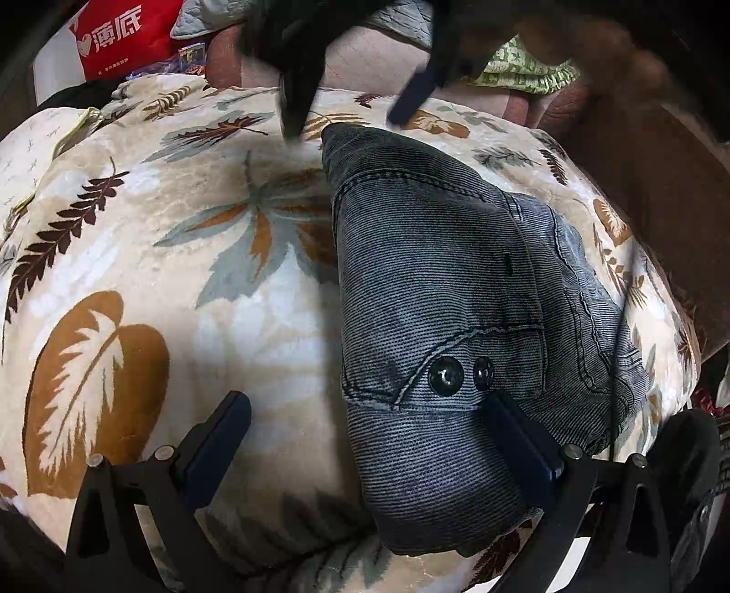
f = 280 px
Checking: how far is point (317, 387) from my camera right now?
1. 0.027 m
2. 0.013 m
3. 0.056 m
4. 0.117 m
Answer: 4. 0.117 m
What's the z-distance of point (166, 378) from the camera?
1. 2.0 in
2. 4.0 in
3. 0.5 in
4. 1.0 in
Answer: 2. 4.0 in
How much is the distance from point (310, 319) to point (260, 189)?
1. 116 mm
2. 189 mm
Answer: 1. 116 mm
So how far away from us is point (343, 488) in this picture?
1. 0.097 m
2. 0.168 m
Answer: 1. 0.097 m
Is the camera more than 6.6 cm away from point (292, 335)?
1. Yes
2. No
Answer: 1. Yes
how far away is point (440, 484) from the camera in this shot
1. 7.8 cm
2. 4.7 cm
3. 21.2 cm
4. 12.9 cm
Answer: 1. 7.8 cm
